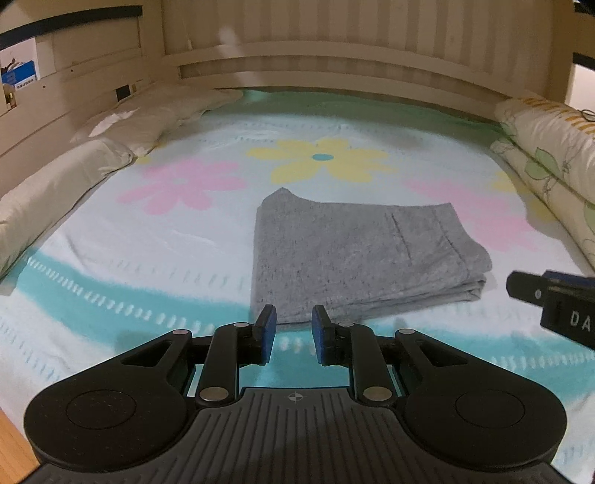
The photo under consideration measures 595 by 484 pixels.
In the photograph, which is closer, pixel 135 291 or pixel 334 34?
pixel 135 291

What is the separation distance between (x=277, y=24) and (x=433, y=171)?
3.045 feet

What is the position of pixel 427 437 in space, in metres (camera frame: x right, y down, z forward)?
(0.028, 0.040, 0.042)

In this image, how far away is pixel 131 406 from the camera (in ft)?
0.160

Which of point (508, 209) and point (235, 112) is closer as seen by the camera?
point (508, 209)

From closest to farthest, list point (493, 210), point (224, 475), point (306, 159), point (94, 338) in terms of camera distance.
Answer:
point (224, 475), point (94, 338), point (493, 210), point (306, 159)

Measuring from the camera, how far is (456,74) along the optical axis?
0.846 metres

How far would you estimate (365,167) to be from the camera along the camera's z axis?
0.595m

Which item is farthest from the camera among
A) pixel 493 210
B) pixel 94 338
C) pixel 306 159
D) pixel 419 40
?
pixel 419 40

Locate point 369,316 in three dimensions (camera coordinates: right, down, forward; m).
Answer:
(0.086, 0.083, 0.307)

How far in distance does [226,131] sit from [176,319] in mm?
650

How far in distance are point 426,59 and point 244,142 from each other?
0.844 metres

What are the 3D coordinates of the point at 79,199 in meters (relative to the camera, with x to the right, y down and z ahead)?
(-0.550, -0.116, 0.537)

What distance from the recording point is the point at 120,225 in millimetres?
454

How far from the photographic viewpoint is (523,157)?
0.577m

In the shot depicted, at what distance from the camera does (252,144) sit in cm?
69.8

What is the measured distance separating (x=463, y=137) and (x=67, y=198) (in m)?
1.235

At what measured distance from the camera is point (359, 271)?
0.330 metres

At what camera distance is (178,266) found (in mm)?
378

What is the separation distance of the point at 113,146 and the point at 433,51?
4.067 ft

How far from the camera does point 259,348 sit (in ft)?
0.320

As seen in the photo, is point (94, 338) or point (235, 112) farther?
point (235, 112)

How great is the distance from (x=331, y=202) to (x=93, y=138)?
740 millimetres
